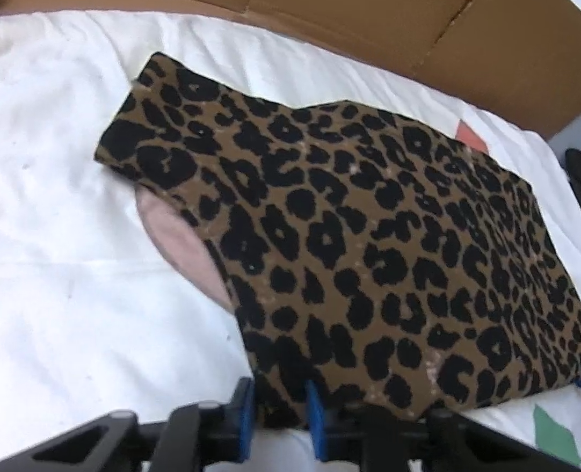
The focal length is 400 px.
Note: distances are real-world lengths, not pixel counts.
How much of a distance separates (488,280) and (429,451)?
181mm

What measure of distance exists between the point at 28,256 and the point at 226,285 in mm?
91

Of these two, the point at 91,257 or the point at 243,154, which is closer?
the point at 91,257

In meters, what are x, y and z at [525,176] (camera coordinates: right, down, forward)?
(0.253, -0.073, 0.382)

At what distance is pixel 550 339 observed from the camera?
245 mm

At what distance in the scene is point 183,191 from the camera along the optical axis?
0.188 m

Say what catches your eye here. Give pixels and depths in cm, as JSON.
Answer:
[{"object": "white bedsheet", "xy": [4, 173], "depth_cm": 16.2}, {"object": "leopard-print garment", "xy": [337, 248], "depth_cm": 20.4}]

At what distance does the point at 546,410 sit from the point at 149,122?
0.320m

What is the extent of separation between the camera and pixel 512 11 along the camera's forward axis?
1.035 ft

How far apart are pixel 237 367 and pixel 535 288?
9.28 inches

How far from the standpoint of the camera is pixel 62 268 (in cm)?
15.2

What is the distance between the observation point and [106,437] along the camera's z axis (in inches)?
2.89

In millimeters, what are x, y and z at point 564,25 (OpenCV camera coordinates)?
(278, -231, 301)

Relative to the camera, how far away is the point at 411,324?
20.1 centimetres

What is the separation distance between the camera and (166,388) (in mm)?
144

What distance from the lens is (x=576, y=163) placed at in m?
0.453

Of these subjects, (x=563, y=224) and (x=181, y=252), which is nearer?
(x=181, y=252)

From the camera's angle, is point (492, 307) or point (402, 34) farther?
point (402, 34)
